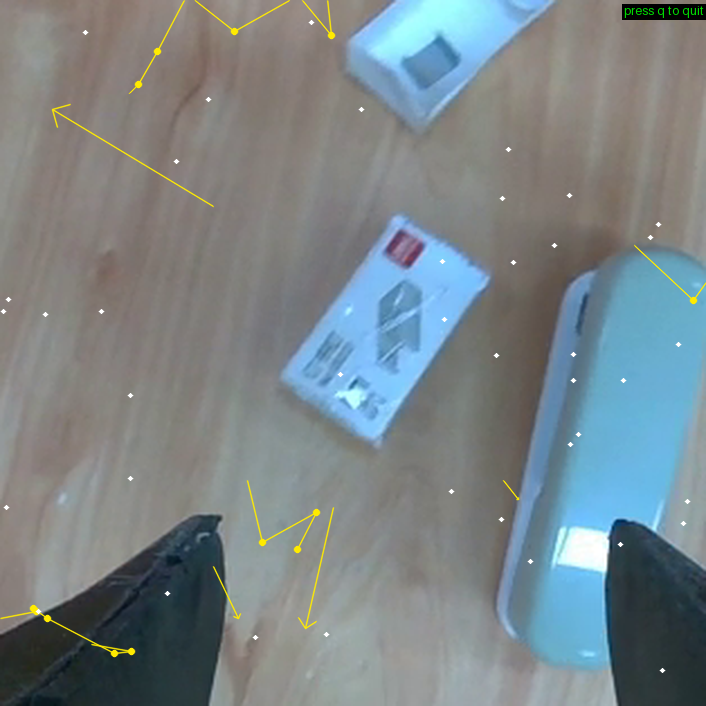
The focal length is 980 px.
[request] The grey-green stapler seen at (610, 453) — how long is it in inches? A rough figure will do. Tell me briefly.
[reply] It comes to about 4 inches.
